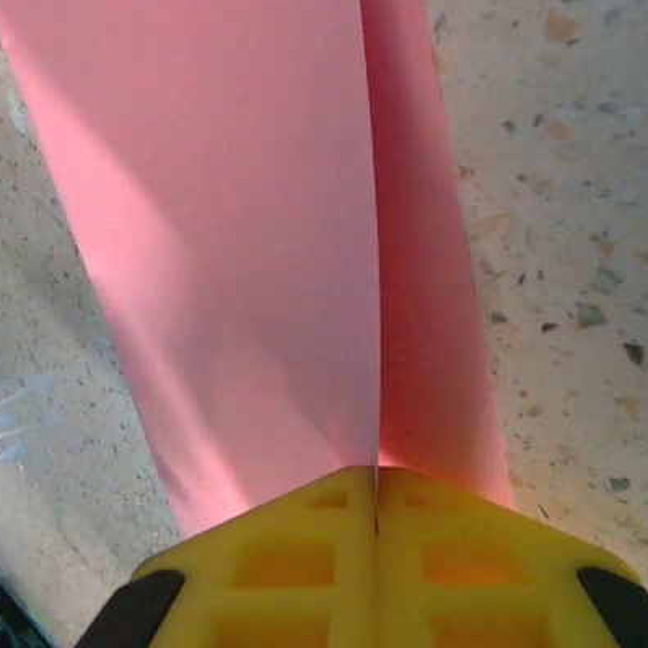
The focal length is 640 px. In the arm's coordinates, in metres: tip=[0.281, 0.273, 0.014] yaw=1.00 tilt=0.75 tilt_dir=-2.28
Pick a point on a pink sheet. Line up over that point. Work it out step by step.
Pink sheet: pixel (179, 13)
Spot straight below the gripper: (401, 482)
Offset right in the picture ≈ -0.048 m
Offset up in the picture ≈ 0.068 m
Picture right, in the arm's axes = (cos(yaw), sin(yaw)) = (cos(1.00), sin(1.00)) = (0.540, 0.841)
Picture up, in the arm's axes = (-sin(yaw), cos(yaw)) = (-0.841, 0.540)
Move = offset right × picture right + offset up × picture up = -0.048 × (0.540, 0.841) + 0.068 × (-0.841, 0.540) = (-0.083, -0.004) m
Goal = tip + move = (0.281, 0.273) + (-0.083, -0.004) = (0.198, 0.269) m
Distance to move = √((-0.083)² + (-0.004)²) = 0.083 m
Already lined up (within 0.02 m)? 0.083 ≥ 0.02, so no
